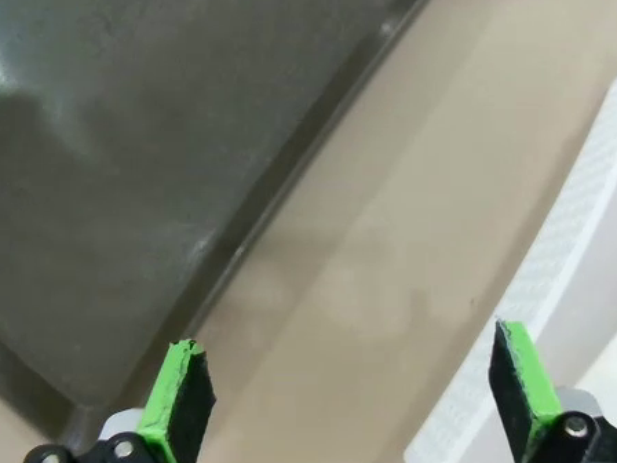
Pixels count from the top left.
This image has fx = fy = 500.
Operator: From the camera's point of view, is pixel (437, 462) or pixel (508, 312) farther away?
Robot: Pixel (508, 312)
Operator: Find the distance between the dark brown tray at (161, 95) and pixel (437, 462). I need it in millimetres.
Robot: About 230 millimeters
Operator: What depth does the camera see the dark brown tray at (161, 95) at (millimetres)?
Robot: About 261 millimeters
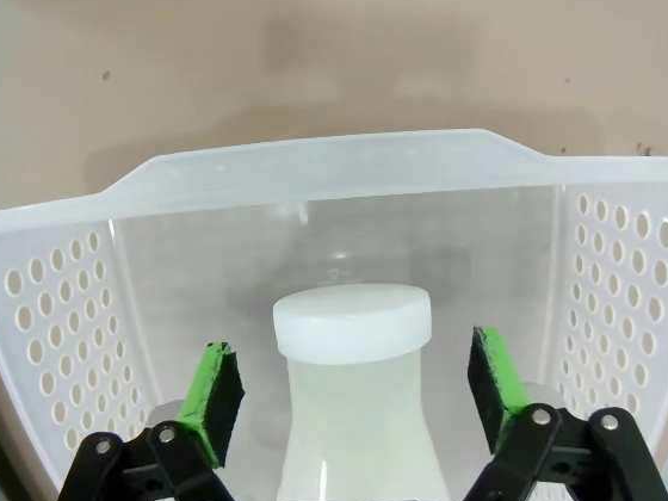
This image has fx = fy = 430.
Operator: From the camera's point of view, is the flask at (351, 443) or pixel (367, 144) farther away?
Robot: The flask at (351, 443)
Operator: Find the distance between pixel (517, 249) and the flask at (351, 443). I need it in millimetres.
Robot: About 103 millimeters
Operator: What depth does the camera see pixel (517, 249) at (millimetres)?
Robot: About 170 millimeters
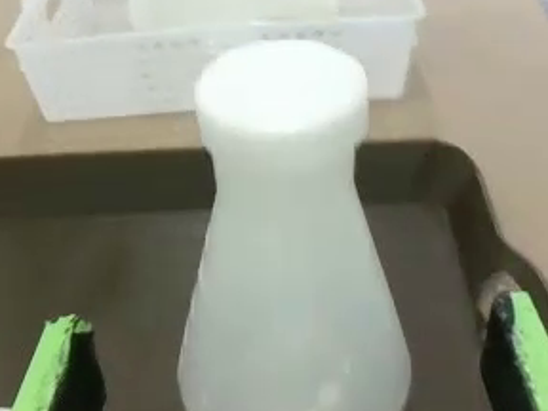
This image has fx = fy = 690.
Operator: From the camera's point of view, is pixel (151, 210) or the standing flask at (295, 299) farther away?
Robot: Pixel (151, 210)
Operator: Find the distance between pixel (137, 233) and the standing flask at (295, 299). I need it in millimetres.
Robot: About 195 millimeters
Operator: What depth does the camera see pixel (137, 233) at (millimetres)?
Robot: About 401 millimeters
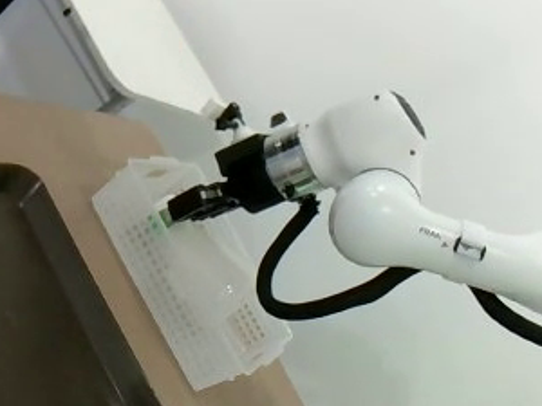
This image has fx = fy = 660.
Operator: Find the distance between pixel (150, 347) and pixel (338, 138). I need it in millimetres.
Robot: About 313 millimeters
Operator: What depth does the camera see pixel (190, 228) at (millimetres)?
Robot: About 849 millimeters
